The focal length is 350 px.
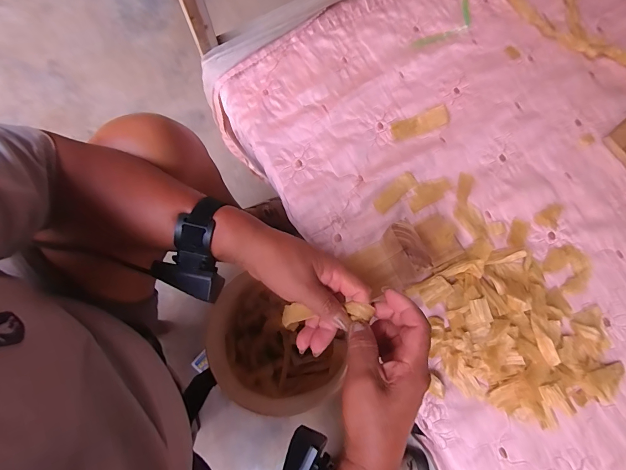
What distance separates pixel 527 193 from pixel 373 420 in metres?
0.42

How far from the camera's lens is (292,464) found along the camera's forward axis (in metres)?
0.32

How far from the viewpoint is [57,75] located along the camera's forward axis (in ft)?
3.26

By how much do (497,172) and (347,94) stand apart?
260 millimetres

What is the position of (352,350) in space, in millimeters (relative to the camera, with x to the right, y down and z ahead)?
(35, 101, 306)

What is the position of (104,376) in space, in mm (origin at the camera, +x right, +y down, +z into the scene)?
(-172, 117, 287)

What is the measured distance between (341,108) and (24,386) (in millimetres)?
497

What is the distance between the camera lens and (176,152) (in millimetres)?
405

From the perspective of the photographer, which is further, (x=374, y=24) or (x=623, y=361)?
(x=374, y=24)

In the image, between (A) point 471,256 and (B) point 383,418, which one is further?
(A) point 471,256

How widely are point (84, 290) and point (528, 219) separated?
0.61 meters

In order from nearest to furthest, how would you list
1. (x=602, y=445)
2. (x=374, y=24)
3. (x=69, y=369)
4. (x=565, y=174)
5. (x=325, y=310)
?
(x=69, y=369) → (x=325, y=310) → (x=602, y=445) → (x=565, y=174) → (x=374, y=24)

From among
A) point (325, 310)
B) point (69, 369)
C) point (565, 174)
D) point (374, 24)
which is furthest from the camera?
point (374, 24)

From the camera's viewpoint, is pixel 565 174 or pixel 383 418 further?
pixel 565 174

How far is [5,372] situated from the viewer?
21.2 centimetres

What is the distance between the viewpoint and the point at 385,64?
1.876 feet

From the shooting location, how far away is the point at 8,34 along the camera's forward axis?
1050 millimetres

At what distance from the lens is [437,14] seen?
593 mm

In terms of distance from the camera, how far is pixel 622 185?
52.3 cm

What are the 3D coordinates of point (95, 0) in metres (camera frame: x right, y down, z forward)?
(-0.681, -0.732, 1.087)

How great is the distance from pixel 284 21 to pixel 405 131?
0.874 feet

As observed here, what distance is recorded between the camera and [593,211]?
1.678ft

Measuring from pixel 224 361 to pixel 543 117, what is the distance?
662 mm
